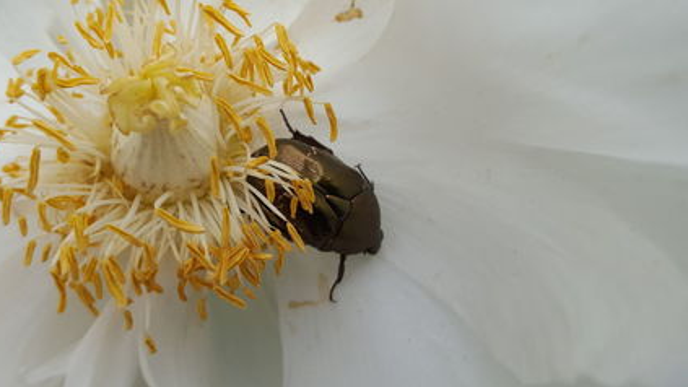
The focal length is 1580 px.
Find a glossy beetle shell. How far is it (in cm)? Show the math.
Location: (332, 200)
Endpoints: (285, 139), (368, 252)
Size in pixels = sqrt((368 - 285)^2 + (252 - 139)^2) = 140 px
Real size: about 1.7 cm
Depth = focal length * real size / size in pixels = 1580 * 1.7 / 140 = 19.2 cm
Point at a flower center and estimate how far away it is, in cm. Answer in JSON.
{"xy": [153, 147], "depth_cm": 18.7}
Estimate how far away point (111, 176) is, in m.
0.195
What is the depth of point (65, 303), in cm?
19.0
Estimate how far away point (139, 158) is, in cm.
18.9
